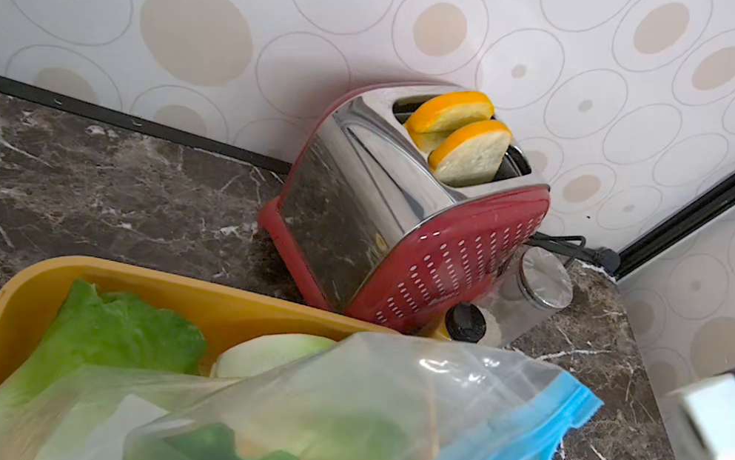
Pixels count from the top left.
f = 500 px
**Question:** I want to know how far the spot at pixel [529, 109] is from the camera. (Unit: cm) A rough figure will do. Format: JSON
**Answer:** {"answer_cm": 65}

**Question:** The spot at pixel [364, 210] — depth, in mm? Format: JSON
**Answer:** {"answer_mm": 445}

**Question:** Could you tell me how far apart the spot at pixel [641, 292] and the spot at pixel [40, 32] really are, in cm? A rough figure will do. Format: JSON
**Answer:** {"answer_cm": 93}

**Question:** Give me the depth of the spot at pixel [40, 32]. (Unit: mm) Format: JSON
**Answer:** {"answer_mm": 536}

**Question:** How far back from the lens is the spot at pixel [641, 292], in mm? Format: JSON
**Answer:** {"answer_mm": 868}

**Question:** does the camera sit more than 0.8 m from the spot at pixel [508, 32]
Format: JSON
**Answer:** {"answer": false}

